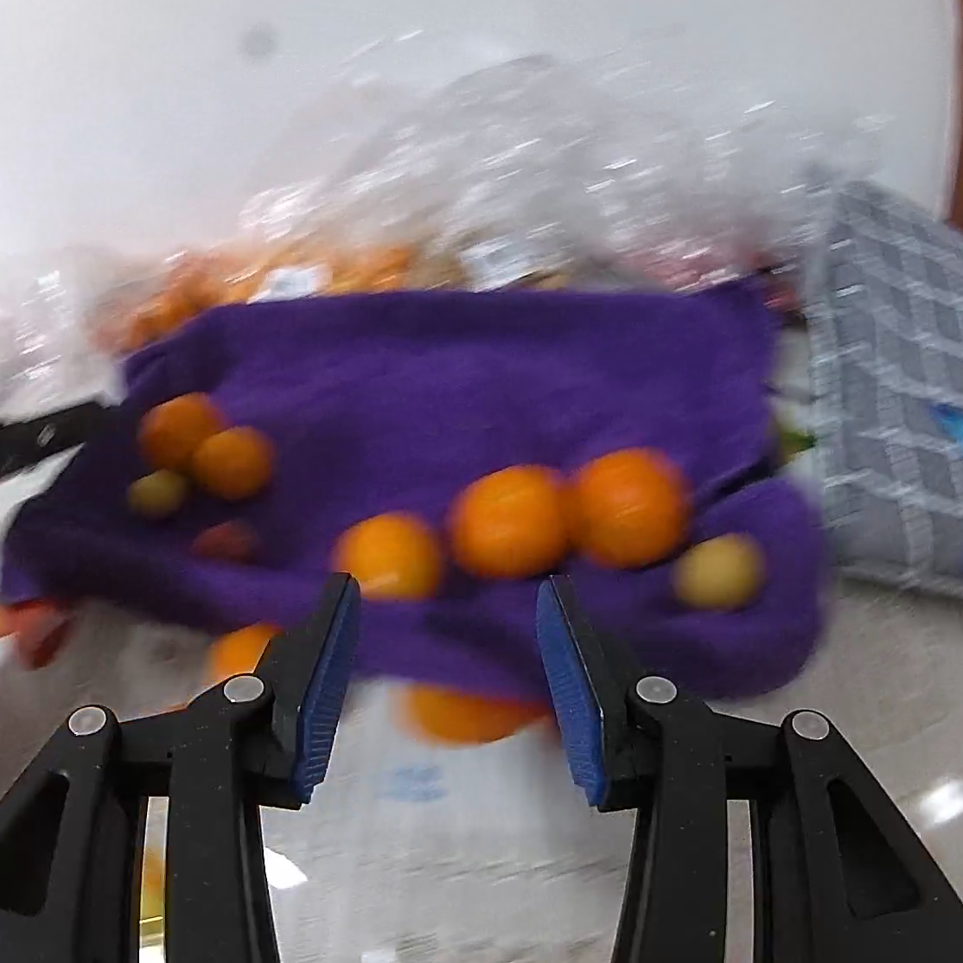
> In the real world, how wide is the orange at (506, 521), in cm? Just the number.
4.1
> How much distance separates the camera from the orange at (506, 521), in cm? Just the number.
17.5
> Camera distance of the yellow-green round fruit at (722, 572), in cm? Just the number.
15.4
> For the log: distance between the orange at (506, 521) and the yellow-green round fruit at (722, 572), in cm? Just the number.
7.5
